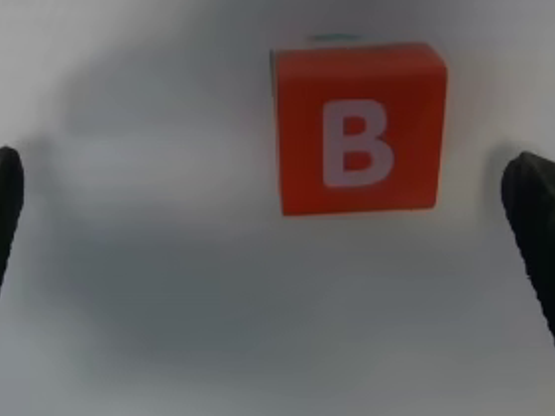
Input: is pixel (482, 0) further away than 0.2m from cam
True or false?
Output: False
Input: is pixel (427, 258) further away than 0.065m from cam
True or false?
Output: True
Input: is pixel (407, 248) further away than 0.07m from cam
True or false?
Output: True
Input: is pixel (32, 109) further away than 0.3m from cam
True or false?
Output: False
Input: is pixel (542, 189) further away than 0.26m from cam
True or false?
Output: False
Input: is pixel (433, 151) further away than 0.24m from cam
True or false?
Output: False
